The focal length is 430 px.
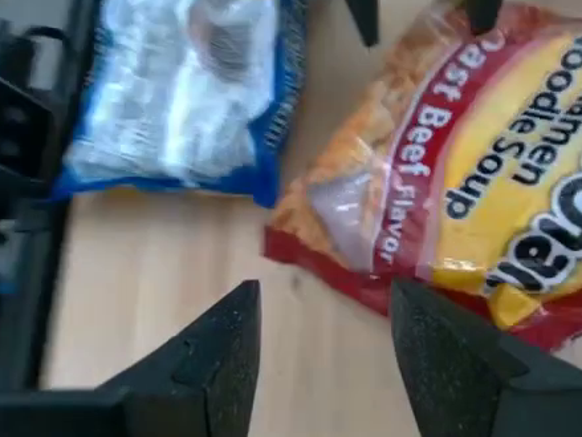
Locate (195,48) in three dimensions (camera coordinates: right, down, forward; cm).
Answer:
(-4.0, -7.2, 18.2)

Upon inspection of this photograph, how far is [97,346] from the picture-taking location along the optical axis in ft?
0.63

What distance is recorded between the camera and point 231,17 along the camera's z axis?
0.602 feet

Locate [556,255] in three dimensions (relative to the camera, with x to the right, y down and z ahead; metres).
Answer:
(0.067, 0.009, 0.110)

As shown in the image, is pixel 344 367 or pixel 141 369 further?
pixel 344 367

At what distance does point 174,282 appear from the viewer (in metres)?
0.19

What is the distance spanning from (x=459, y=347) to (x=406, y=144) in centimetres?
7.9

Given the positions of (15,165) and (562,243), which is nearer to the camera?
(562,243)

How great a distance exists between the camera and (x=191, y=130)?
17.0 centimetres

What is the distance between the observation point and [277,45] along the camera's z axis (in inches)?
7.00

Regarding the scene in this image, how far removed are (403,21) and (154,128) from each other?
121mm

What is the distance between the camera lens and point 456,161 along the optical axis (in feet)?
0.42

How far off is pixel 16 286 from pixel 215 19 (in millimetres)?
162

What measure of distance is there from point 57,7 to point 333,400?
28.6cm

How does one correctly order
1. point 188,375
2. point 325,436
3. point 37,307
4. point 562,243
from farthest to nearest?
1. point 37,307
2. point 325,436
3. point 562,243
4. point 188,375

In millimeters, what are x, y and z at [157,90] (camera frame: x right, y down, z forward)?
(-56, -53, 181)

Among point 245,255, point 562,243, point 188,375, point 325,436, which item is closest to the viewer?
point 188,375

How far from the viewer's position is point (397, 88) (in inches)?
5.82

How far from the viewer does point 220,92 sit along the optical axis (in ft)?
0.57

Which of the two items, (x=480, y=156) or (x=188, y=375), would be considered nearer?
(x=188, y=375)

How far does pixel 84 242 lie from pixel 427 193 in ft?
0.55

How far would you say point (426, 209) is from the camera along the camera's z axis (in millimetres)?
127

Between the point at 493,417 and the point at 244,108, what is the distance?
0.14m
